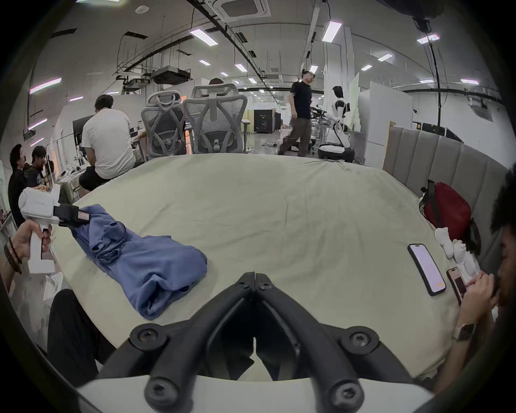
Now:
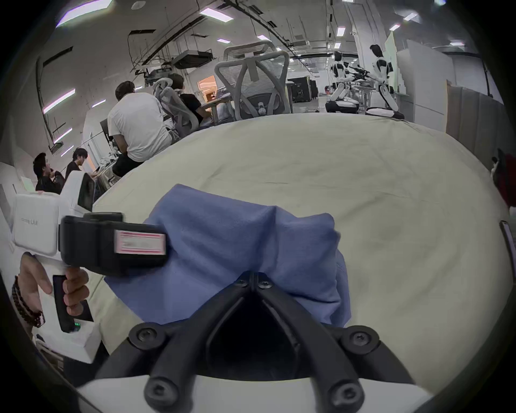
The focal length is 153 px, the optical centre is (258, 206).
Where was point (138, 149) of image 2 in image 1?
[105, 166]
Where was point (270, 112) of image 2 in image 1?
[224, 149]
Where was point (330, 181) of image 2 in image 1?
[231, 221]
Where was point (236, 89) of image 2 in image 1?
[197, 124]
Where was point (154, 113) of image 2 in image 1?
[123, 134]
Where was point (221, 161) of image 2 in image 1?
[170, 198]
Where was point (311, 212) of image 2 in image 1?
[211, 240]
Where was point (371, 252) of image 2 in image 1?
[236, 263]
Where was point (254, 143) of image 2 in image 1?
[196, 185]
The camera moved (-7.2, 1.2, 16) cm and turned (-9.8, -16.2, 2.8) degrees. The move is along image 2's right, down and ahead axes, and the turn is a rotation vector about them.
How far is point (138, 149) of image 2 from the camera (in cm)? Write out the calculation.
Same point in image 1: (105, 166)
Lens distortion: too large to triangulate
Estimated depth ~ 90.8 cm
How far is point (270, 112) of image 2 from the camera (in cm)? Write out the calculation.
Same point in image 1: (224, 149)
Lens distortion: too large to triangulate
Estimated depth ~ 101.6 cm
